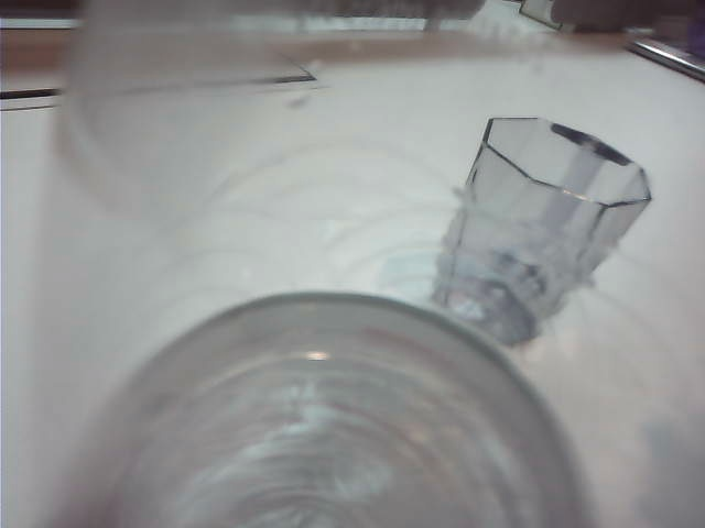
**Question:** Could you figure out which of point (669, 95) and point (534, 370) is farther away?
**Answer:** Point (669, 95)

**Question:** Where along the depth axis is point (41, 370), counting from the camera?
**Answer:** Approx. 20.8 cm

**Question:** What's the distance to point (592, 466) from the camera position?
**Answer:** Approx. 23.3 cm

